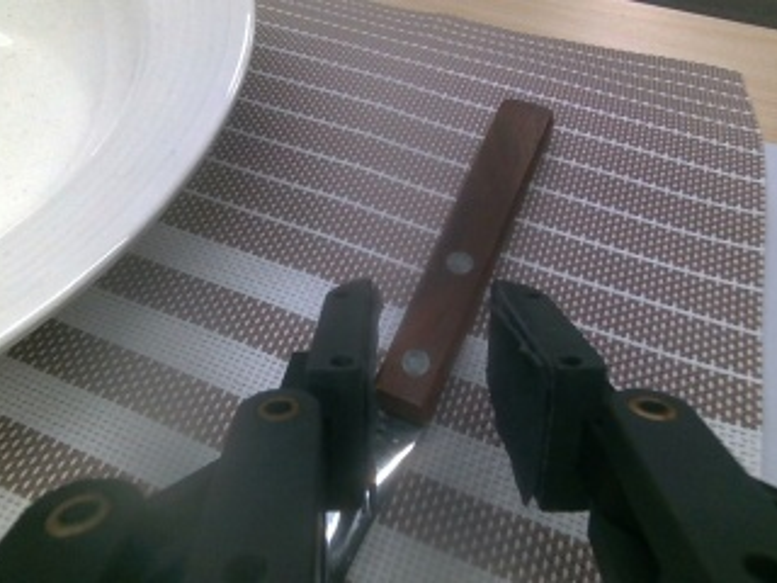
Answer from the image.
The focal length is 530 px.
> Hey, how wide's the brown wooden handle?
~1.2 centimetres
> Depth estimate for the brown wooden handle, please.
~11.2 centimetres
